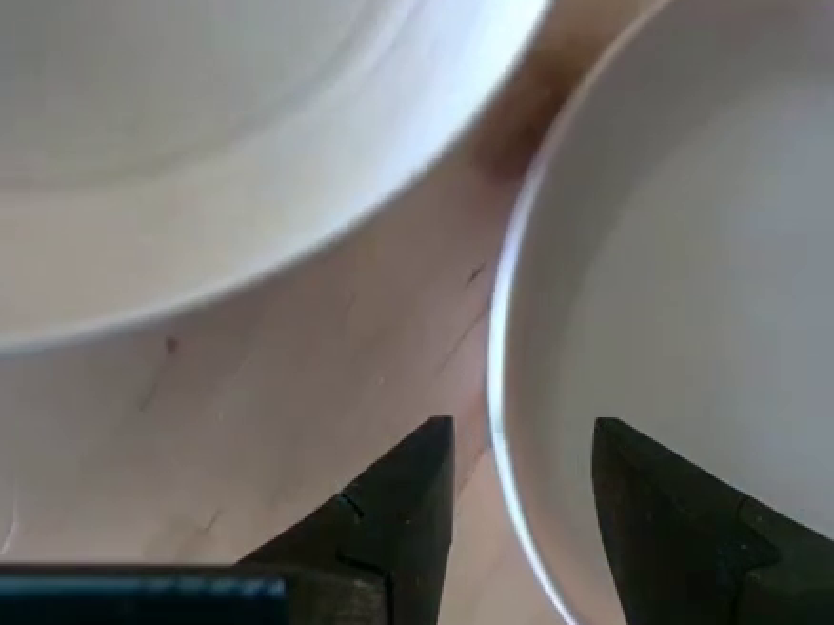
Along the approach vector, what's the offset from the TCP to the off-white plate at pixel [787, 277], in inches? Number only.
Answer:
3
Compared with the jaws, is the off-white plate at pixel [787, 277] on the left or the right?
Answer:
right
